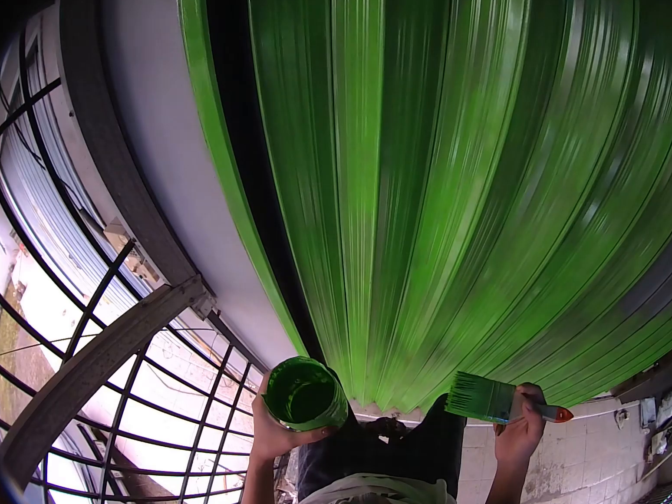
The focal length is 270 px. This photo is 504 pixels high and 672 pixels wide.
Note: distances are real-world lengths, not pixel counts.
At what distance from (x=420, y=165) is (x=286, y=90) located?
23.4cm

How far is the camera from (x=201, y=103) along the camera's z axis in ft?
0.925

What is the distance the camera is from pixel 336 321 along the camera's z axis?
2.710ft

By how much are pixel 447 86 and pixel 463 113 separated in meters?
0.046

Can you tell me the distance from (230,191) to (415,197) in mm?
307

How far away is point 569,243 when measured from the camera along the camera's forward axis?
0.398 metres

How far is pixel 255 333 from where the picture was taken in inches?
33.22

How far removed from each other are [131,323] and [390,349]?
84.1cm

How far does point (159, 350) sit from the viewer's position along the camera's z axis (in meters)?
2.008

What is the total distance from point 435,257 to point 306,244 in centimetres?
26.0

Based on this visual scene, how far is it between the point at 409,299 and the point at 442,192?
1.123 ft

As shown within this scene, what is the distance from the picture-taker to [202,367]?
1.970m

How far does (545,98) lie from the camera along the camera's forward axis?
23.9 cm

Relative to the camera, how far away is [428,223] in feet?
1.549

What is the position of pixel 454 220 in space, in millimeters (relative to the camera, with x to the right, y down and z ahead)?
(194, -54, 408)

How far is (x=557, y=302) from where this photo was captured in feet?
1.596

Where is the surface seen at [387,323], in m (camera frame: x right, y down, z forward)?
(0.152, 0.216, 0.773)

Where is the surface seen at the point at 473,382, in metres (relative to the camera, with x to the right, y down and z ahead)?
(0.149, 0.145, 0.241)
